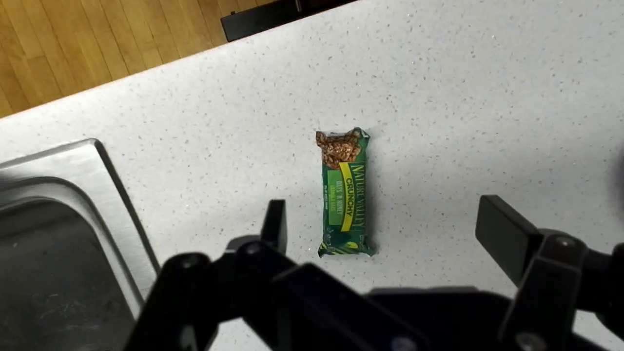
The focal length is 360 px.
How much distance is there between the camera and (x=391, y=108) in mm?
337

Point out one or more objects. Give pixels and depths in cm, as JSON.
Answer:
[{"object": "flat oblong green packet", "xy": [344, 195], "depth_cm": 32.7}]

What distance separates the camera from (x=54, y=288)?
0.501 meters

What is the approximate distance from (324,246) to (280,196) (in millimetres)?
66

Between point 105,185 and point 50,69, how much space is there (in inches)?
42.81

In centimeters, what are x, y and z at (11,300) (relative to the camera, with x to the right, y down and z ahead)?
(-42.9, 18.2, 50.3)

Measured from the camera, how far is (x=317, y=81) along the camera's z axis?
331 mm

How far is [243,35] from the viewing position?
1076 mm

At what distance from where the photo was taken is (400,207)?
1.164 feet

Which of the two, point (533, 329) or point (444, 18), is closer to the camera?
point (533, 329)

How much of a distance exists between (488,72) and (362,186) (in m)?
0.159

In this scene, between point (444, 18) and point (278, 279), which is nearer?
point (278, 279)

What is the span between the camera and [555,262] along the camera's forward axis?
0.313 ft

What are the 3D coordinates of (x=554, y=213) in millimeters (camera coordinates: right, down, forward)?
(240, 42, 358)

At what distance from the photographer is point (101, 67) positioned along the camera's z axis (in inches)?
45.10

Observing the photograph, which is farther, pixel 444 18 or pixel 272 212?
pixel 444 18

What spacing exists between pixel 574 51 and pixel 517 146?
98 millimetres

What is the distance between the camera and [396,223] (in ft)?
1.173
